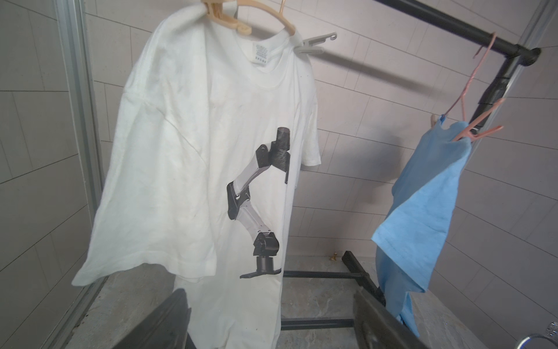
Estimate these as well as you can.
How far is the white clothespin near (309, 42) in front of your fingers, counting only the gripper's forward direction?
Still 0.373 metres.
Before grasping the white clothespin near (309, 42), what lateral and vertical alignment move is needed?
0.071 metres right and 0.143 metres up, then it's aligned.
